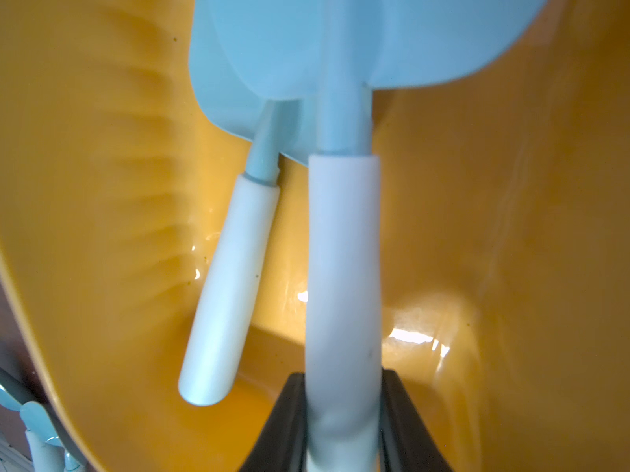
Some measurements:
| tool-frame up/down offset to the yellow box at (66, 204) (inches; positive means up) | 2.2 |
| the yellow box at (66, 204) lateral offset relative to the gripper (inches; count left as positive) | 3.6 |
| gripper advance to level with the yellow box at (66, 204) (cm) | 2.2 |
